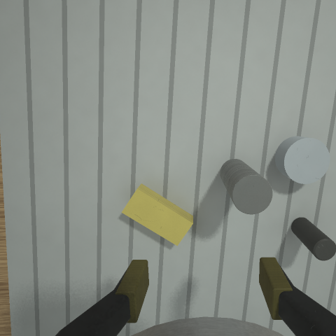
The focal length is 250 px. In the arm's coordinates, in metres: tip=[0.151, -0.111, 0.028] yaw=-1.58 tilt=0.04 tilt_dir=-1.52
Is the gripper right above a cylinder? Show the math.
Cylinder: pixel (245, 187)
Going straight down, the gripper lands at: (198, 206)
Gap right in the picture ~ 0.031 m
Gap up in the picture ~ 0.039 m
Picture right, in the arm's axes = (cos(yaw), sin(yaw)) = (cos(-1.58), sin(-1.58)) = (-0.009, -1.000)
Picture up, in the arm's axes = (-sin(yaw), cos(yaw)) = (1.000, -0.009)
Move = gap right * picture right + gap up * picture up = 0.031 * (-0.009, -1.000) + 0.039 * (1.000, -0.009) = (0.039, -0.031) m
Target = tip + move = (0.151, -0.111) + (0.039, -0.031) = (0.190, -0.142) m
Length of the move = sqrt(0.039**2 + (-0.031)**2) = 0.050 m
Lined up (within 0.02 m)? 0.050 >= 0.02, so no
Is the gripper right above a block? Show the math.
Block: pixel (158, 214)
Going straight down, the gripper lands at: (198, 206)
Gap right in the picture ~ -0.038 m
Gap up in the picture ~ 0.001 m
Picture right, in the arm's axes = (cos(yaw), sin(yaw)) = (cos(-1.58), sin(-1.58)) = (-0.009, -1.000)
Picture up, in the arm's axes = (-sin(yaw), cos(yaw)) = (1.000, -0.009)
Move = gap right * picture right + gap up * picture up = -0.038 * (-0.009, -1.000) + 0.001 * (1.000, -0.009) = (0.001, 0.038) m
Target = tip + move = (0.151, -0.111) + (0.001, 0.038) = (0.152, -0.073) m
Length of the move = sqrt(0.001**2 + 0.038**2) = 0.038 m
Lined up (within 0.02 m)? 0.038 >= 0.02, so no
